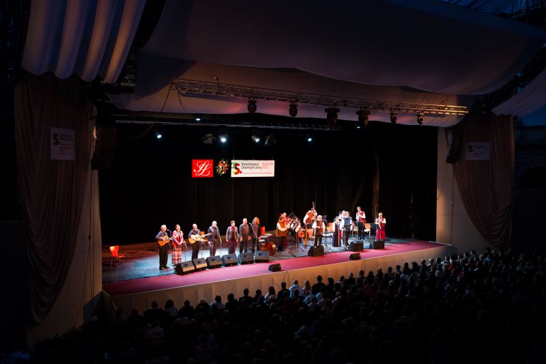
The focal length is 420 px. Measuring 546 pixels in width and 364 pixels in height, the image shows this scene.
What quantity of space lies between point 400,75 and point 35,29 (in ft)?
24.9

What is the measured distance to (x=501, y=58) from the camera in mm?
10344

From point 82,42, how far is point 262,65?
3589 millimetres

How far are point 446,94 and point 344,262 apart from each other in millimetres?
6517

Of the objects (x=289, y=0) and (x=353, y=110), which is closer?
(x=289, y=0)

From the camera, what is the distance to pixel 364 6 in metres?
7.77

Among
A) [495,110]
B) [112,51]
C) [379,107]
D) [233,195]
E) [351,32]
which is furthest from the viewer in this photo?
[233,195]

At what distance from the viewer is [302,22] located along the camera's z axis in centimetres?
779

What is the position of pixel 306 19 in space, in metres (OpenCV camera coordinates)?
(0.63, -3.01, 7.75)

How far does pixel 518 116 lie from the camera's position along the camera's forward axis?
15.5 metres

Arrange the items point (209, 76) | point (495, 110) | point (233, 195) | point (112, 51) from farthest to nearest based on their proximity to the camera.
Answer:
1. point (233, 195)
2. point (495, 110)
3. point (209, 76)
4. point (112, 51)

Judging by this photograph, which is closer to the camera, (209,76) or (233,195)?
(209,76)

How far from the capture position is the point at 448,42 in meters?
9.19

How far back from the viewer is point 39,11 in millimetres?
6008

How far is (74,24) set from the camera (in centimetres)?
630

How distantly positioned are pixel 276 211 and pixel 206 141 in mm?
5902

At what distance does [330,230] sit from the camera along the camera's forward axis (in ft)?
56.1

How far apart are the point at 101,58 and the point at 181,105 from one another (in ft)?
12.2

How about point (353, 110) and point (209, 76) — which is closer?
point (209, 76)

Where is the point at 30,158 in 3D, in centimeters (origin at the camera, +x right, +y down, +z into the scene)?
(-449, -44, 773)

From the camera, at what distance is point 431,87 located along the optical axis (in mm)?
10945

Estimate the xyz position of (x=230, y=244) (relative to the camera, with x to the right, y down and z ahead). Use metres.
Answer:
(-1.44, 2.09, 14.06)

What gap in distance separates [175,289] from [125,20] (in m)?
6.50
